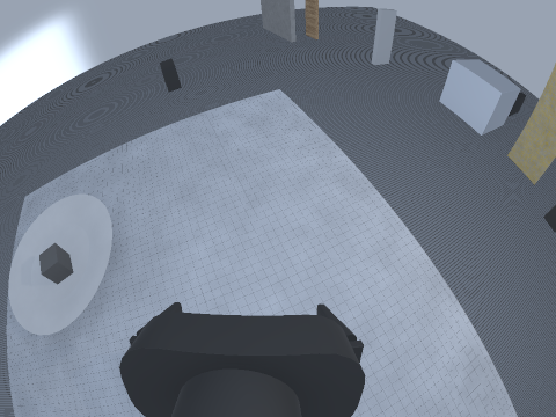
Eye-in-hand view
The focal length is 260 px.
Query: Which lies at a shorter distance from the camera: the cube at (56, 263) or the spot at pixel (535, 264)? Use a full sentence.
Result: In the comparison between the cube at (56, 263) and the spot at pixel (535, 264), the closer to the camera is the cube at (56, 263).
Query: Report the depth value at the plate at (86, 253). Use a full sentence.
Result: The plate at (86, 253) has a depth from the camera of 262 mm.
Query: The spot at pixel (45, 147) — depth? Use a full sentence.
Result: The range from the camera to the spot at pixel (45, 147) is 1768 mm.
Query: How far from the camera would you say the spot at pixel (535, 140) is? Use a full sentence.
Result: Measured from the camera, the spot at pixel (535, 140) is 1133 mm away.
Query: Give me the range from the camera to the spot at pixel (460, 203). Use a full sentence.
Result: From where the picture was taken, the spot at pixel (460, 203) is about 1198 mm away.
